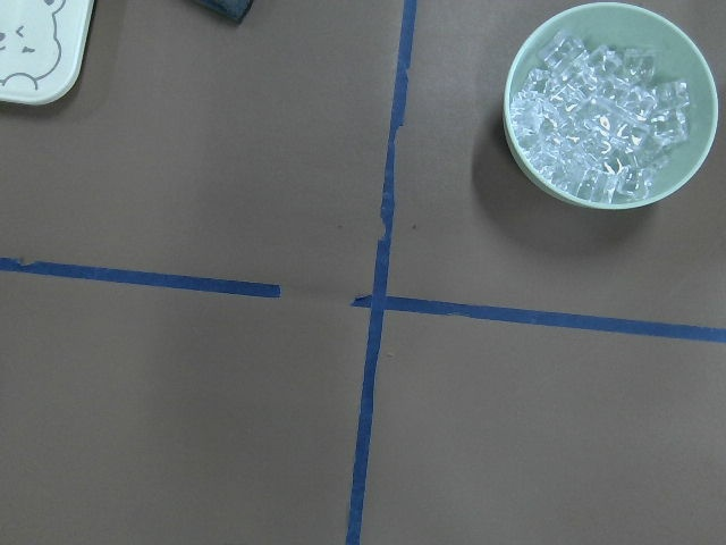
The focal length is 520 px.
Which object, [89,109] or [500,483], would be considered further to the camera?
[89,109]

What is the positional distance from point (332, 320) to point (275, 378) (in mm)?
59

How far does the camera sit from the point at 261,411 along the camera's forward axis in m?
0.378

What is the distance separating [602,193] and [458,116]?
117 millimetres

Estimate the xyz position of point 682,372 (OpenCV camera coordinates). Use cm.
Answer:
(22.8, 7.3, 37.5)

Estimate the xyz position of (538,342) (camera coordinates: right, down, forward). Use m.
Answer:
(0.125, 0.052, 0.378)

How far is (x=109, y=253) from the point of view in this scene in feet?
1.273

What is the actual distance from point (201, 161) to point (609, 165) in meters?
0.290

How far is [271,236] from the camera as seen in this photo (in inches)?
15.24

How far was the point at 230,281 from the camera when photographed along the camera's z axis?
0.385 m

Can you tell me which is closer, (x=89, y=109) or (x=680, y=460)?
(x=680, y=460)

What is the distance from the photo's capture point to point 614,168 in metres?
0.353

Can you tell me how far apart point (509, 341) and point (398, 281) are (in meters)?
0.091

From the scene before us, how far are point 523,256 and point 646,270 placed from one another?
0.089 metres

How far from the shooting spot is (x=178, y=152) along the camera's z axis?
0.393 metres

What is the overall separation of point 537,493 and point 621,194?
0.703 feet

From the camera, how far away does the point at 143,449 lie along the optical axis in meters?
0.377

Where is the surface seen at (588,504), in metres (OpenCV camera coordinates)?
(0.158, 0.165, 0.369)

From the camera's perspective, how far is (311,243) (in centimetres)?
38.6

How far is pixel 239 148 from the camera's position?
0.393 m
